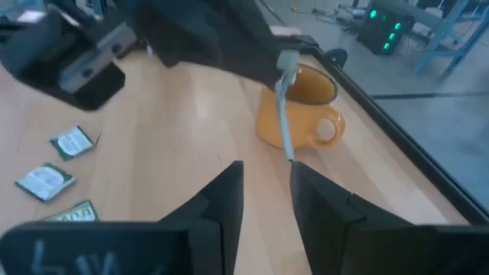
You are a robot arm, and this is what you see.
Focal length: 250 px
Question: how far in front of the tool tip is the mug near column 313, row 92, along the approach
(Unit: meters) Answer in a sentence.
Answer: To be level with the mug near column 313, row 92, the gripper must still advance 0.272 m.

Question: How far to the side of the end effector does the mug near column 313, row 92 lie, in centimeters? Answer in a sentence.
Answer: Lining my fingers up with the mug near column 313, row 92 takes a sideways move of 9.2 cm to the right.

